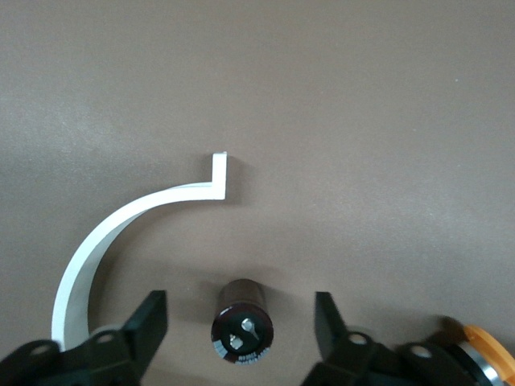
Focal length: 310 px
The real width of the capacitor is roughly 2.8cm.
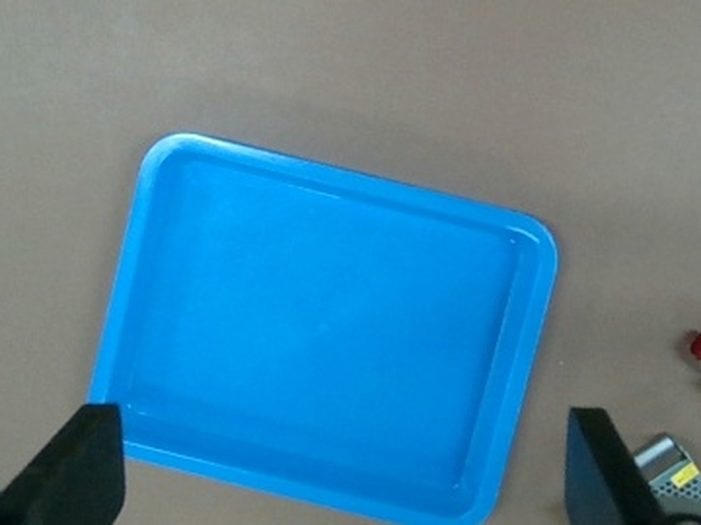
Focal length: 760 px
The real width of the blue tray is roughly 33.3cm.
